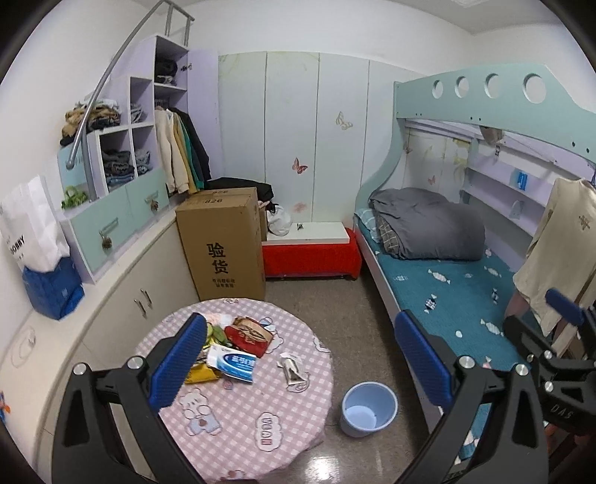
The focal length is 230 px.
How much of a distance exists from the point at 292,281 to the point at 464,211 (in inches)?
59.35

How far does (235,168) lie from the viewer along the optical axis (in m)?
1.747

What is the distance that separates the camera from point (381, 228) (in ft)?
4.993

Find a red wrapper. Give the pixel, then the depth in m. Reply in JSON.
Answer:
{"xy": [247, 335], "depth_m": 0.554}

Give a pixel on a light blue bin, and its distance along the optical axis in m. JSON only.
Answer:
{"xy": [367, 408], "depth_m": 0.941}

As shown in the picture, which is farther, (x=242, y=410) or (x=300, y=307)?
(x=300, y=307)

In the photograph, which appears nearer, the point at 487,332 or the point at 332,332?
the point at 487,332

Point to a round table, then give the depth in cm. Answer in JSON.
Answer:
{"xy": [238, 409], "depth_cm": 41.5}

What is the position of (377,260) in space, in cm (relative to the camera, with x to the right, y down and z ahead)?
(52.2, 7.6, 147.3)

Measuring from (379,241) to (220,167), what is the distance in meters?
1.361

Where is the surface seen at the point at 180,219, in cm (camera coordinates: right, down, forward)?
(-68.2, -17.0, 118.0)

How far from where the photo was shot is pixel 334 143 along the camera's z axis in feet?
5.514

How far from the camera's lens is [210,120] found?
1.462m

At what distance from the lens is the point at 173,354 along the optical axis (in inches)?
3.20

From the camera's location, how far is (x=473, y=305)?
1016 mm

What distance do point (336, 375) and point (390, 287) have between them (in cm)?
60.3

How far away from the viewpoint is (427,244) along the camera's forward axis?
1.349 m

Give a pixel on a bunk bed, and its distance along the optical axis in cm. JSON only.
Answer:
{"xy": [447, 282], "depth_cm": 121.3}

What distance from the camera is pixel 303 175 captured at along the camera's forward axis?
1.810 metres

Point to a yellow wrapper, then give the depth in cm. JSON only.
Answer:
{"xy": [199, 374], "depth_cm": 44.3}

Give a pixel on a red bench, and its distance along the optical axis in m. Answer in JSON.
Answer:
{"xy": [311, 256], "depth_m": 1.773}

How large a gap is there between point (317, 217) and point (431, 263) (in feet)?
3.427

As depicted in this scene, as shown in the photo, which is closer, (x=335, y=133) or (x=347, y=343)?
(x=347, y=343)
